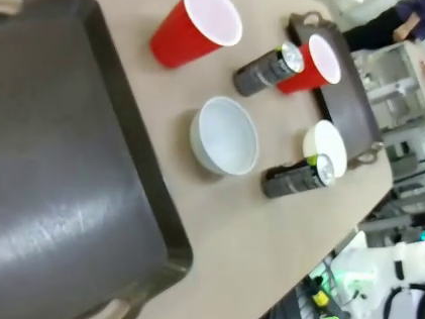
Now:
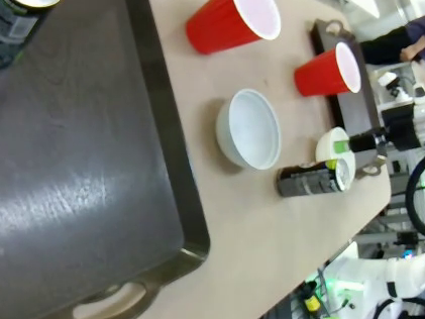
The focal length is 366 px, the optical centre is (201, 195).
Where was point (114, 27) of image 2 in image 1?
[76, 57]
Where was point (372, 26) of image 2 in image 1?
[362, 10]
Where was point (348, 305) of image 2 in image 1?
[360, 296]
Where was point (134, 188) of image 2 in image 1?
[111, 209]
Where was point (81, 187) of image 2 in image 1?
[58, 214]
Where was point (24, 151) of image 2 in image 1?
[1, 188]
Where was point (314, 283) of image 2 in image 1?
[320, 278]
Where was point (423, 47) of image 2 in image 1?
[414, 25]
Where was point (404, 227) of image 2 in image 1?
[419, 208]
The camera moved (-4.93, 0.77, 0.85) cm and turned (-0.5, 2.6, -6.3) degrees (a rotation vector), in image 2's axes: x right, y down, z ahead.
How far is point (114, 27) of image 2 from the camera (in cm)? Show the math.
Match in image 1: (76, 57)
Lens distortion: too large to triangulate
Depth ≈ 39.6 cm
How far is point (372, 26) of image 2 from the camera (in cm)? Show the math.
Match in image 1: (362, 10)
Lens distortion: too large to triangulate
Depth ≈ 335.4 cm
